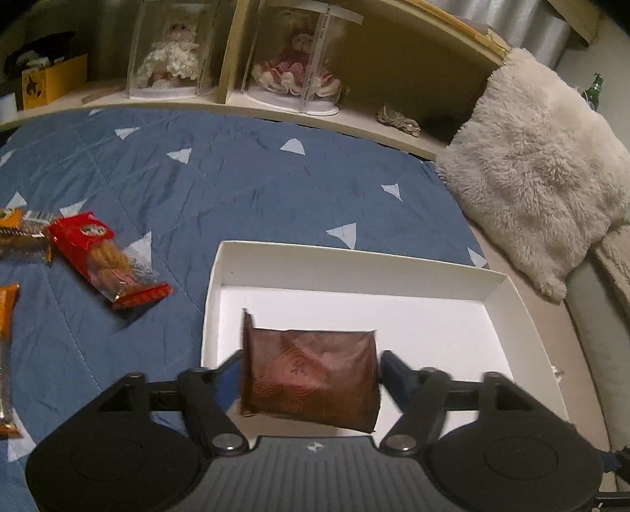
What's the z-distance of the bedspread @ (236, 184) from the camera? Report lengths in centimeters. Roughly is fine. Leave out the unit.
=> 31
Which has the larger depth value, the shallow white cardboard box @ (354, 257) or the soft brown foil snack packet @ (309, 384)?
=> shallow white cardboard box
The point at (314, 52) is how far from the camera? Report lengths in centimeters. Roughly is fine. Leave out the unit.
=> 37
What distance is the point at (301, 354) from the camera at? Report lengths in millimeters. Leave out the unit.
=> 142
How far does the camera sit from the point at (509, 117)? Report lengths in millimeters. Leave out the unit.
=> 347
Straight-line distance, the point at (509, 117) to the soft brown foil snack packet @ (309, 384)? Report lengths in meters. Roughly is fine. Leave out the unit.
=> 0.51
